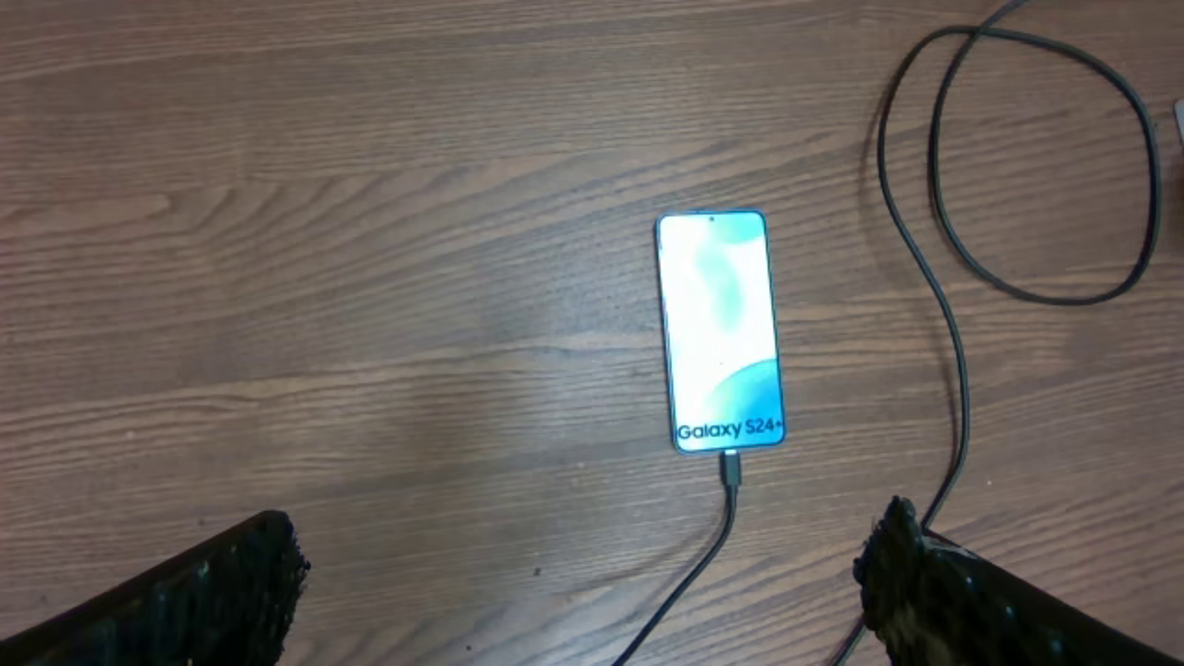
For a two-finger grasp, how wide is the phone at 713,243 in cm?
7.3

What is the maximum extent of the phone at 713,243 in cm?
15.5

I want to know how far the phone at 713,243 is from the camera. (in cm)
40.2

